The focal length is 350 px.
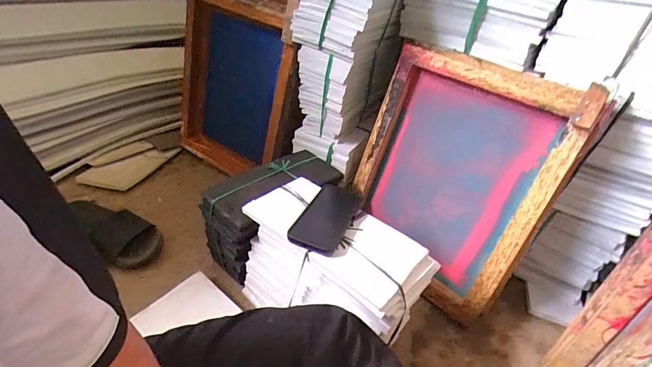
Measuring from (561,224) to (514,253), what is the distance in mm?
161

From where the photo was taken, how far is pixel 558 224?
71.2cm

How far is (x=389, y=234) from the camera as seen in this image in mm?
583

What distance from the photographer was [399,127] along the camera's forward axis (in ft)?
2.49

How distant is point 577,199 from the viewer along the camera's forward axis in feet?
2.20

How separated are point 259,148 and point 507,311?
0.84 m

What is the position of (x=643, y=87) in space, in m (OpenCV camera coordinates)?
(0.502, -0.152, 0.556)

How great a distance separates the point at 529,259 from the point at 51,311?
847mm

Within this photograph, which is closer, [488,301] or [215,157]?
[488,301]

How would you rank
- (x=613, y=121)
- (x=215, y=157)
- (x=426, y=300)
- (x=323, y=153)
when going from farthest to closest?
(x=215, y=157) > (x=323, y=153) > (x=426, y=300) > (x=613, y=121)

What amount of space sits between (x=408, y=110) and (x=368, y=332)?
44.8cm

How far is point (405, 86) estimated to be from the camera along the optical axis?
710 millimetres

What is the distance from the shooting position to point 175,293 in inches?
27.14

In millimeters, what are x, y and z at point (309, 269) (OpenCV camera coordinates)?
(-27, 137, 564)

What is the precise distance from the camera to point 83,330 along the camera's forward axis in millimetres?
271

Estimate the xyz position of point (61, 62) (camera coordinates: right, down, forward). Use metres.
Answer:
(-0.797, -0.365, 1.060)

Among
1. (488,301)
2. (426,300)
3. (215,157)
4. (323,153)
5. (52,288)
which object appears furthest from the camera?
(215,157)

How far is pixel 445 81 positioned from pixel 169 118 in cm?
84.1

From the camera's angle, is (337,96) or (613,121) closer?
(613,121)

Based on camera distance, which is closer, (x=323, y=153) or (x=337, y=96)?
(x=337, y=96)

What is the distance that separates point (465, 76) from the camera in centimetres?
63.5

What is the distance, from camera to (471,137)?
671 millimetres

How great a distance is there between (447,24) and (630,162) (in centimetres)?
39.6
